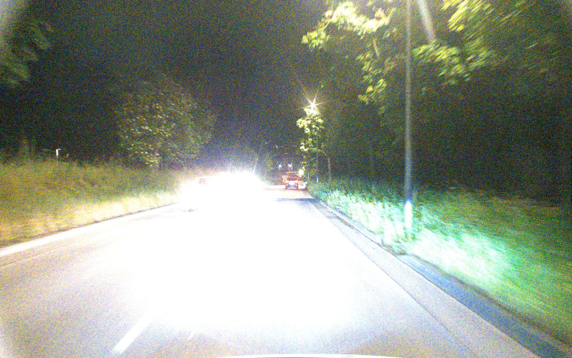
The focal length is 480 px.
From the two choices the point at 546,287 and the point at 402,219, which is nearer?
the point at 546,287

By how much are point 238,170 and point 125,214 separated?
5258 cm

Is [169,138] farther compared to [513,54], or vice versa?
[169,138]

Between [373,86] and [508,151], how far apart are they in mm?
8749

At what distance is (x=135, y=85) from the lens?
27.8 meters

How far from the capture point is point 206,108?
34952 mm

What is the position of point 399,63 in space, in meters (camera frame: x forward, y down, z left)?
(15.07, -3.37, -3.41)

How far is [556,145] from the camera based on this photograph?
18709 millimetres

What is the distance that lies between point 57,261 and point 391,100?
11.3 m

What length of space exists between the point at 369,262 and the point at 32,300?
5.52 metres

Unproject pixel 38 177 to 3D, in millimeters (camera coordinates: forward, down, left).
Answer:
(16121, 49, 8443)

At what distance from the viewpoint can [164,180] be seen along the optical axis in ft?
93.7

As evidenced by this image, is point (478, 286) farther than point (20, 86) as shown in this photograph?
No

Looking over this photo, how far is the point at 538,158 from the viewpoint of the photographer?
65.9ft

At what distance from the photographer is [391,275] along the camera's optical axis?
7.69 meters

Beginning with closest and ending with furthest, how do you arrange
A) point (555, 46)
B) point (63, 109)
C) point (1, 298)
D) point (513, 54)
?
point (1, 298), point (555, 46), point (513, 54), point (63, 109)

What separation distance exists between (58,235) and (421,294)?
28.6ft

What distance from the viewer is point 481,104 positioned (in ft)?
68.6

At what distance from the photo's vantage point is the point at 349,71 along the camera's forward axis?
19.7 meters

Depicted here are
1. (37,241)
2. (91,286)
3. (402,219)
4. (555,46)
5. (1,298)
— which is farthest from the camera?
(402,219)

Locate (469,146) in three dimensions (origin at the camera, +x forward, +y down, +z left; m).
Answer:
(26.76, -1.54, -9.94)

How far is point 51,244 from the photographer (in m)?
10.6

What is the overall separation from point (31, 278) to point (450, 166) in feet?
87.4
